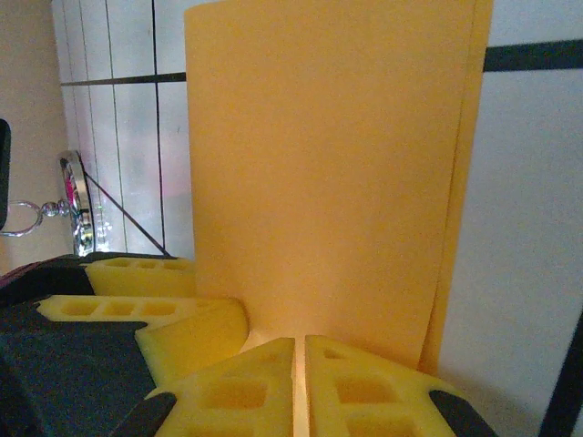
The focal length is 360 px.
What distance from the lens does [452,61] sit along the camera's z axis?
66 millimetres

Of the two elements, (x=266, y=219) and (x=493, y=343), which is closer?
(x=493, y=343)

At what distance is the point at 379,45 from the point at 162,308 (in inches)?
3.91

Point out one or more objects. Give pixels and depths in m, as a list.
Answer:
- paper [328,181]: 0.095 m

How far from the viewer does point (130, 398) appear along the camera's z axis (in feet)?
0.330

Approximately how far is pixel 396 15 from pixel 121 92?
23.1 centimetres

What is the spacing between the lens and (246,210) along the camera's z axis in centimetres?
12.5

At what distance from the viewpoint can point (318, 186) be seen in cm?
9.9

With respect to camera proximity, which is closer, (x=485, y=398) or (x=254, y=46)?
(x=485, y=398)

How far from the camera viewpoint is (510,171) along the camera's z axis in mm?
61

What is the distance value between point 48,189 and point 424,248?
65.2 cm

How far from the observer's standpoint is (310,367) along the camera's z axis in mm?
73

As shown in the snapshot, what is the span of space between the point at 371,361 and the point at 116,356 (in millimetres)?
69

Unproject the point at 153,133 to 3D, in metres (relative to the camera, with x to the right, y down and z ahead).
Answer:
(-0.079, -0.051, 0.207)

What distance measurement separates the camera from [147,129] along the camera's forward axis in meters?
0.215

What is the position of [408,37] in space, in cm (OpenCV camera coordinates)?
(2.4, -3.7, 7.2)

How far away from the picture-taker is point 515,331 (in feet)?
0.209

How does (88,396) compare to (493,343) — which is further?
(88,396)
